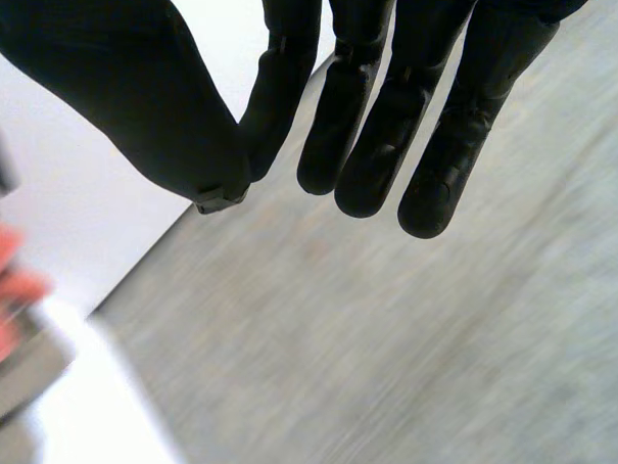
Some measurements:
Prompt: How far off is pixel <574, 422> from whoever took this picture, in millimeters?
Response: about 487 millimeters

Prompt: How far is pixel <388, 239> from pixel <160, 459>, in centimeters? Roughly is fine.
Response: about 49 centimeters

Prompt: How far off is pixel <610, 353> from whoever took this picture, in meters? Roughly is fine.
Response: about 0.50 meters

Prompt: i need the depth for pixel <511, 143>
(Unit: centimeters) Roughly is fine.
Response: about 67 centimeters

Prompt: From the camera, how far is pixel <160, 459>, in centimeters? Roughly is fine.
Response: about 59 centimeters

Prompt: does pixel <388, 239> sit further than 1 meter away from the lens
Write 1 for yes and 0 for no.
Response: 0

